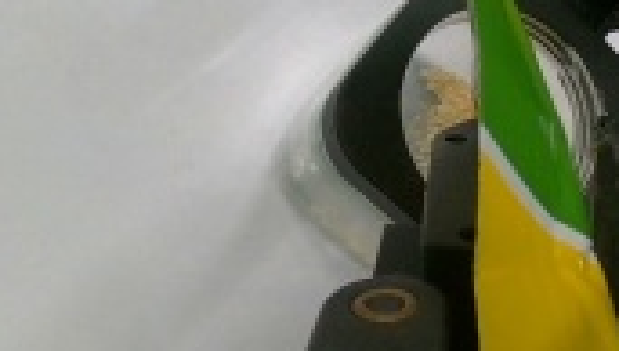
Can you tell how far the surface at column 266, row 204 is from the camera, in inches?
Around 10.3 inches
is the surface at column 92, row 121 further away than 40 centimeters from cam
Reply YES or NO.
NO
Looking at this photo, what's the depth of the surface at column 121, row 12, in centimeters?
Around 25.9 centimeters
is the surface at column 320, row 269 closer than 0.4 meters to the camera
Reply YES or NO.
YES
